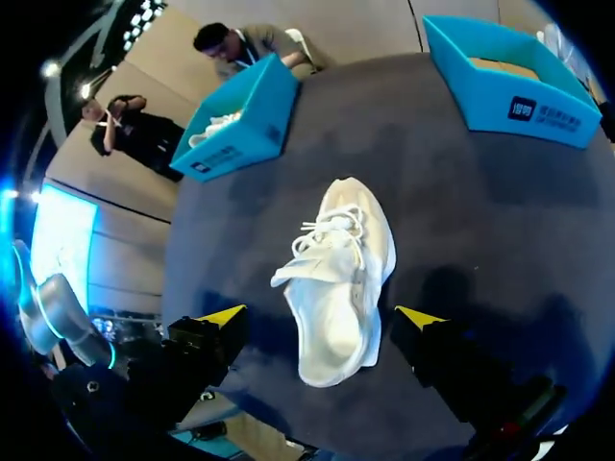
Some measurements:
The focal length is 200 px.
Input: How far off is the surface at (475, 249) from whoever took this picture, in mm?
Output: 229
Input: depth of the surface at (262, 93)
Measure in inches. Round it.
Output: 14
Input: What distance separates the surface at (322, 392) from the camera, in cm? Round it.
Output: 28
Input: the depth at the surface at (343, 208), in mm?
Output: 246
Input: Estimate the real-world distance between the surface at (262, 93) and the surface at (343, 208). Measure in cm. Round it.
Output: 35
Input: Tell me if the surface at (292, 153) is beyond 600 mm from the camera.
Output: No.
